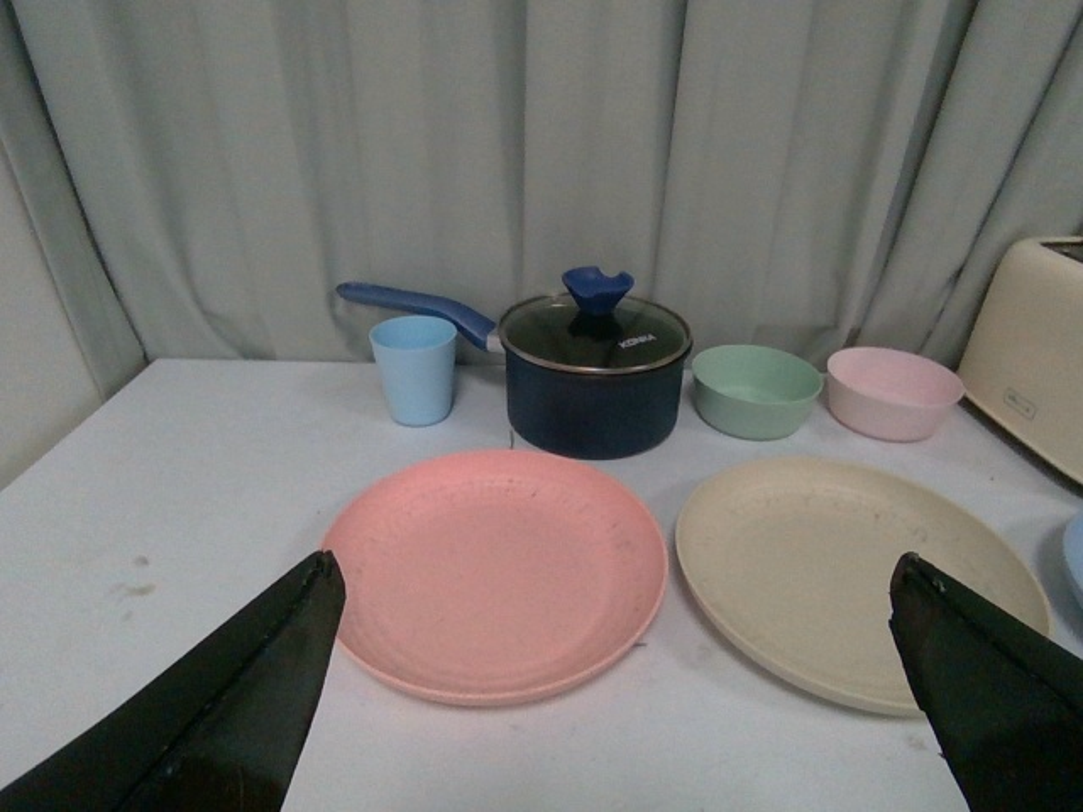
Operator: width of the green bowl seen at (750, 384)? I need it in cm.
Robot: Around 11.4 cm, I'd say.
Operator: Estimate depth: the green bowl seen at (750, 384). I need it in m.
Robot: Maybe 0.679 m.
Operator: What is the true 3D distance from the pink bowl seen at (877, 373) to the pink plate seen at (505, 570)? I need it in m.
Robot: Approximately 0.448 m.
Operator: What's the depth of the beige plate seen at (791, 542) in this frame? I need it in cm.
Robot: The camera is 48.6 cm from the beige plate seen at (791, 542).
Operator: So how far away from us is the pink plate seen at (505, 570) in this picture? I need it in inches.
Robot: About 18.1 in from the camera.
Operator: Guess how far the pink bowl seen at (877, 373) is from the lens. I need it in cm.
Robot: Its depth is about 67.6 cm.
